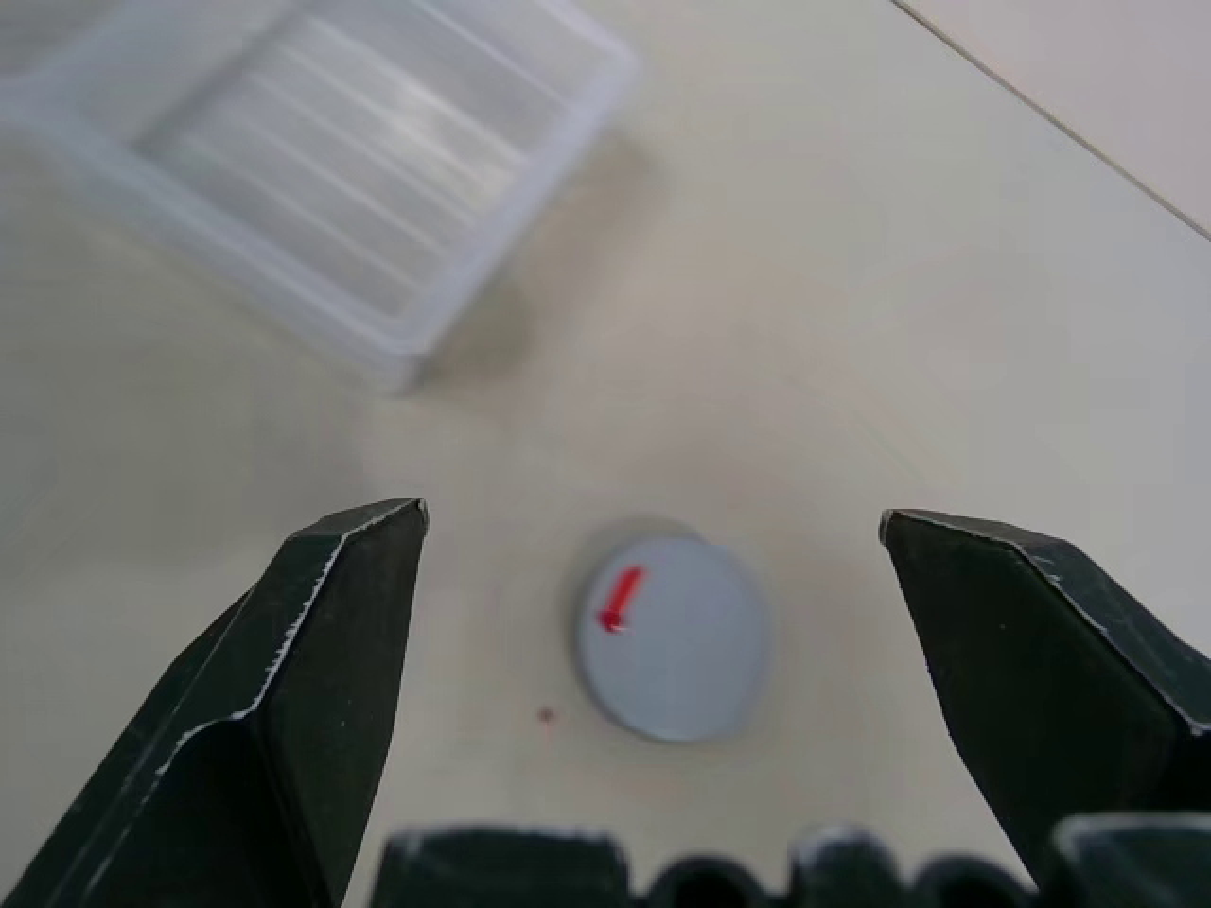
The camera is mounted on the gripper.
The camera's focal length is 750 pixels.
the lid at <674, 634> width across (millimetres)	47
